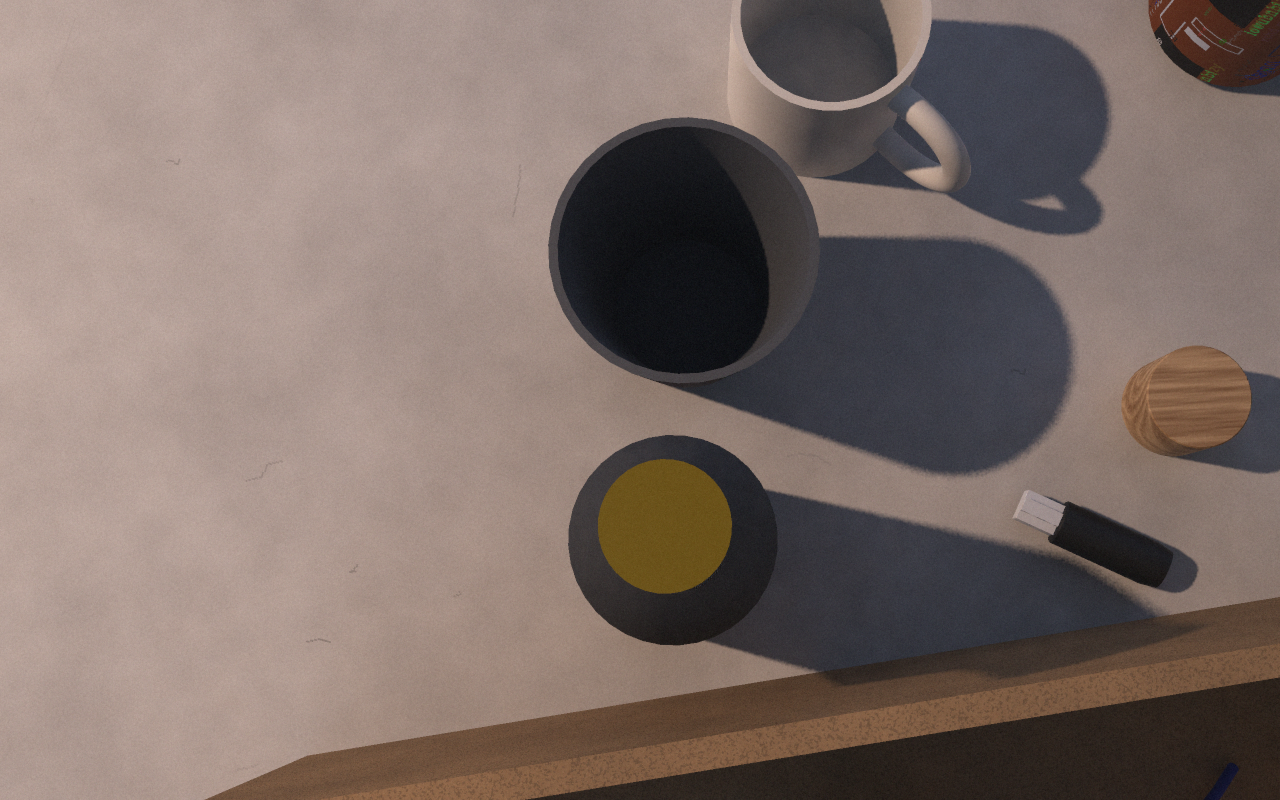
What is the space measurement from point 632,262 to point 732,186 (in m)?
0.072

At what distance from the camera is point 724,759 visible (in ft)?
1.251

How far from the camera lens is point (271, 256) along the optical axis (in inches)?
22.78

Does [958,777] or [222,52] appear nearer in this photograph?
[958,777]

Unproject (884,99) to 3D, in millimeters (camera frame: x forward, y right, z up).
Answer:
(498, 83, 102)

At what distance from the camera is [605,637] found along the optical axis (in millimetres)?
555

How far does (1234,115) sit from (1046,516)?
175 millimetres

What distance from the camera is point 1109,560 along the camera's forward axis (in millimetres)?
538

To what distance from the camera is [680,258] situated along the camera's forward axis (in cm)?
56.8

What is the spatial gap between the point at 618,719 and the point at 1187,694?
0.216 meters

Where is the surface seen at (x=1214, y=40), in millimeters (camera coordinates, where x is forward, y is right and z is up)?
(534, 208, 130)

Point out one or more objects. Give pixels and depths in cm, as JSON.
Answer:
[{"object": "plug", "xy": [1096, 538], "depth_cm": 53.7}, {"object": "cylinder", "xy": [1187, 401], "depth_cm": 52.4}]

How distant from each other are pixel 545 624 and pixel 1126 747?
21.9 cm

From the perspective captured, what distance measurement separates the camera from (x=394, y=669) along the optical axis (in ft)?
1.826

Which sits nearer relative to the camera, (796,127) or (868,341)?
(796,127)

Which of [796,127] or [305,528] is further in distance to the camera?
[305,528]

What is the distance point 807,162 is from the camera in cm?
55.5

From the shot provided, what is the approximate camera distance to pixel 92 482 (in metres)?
0.570
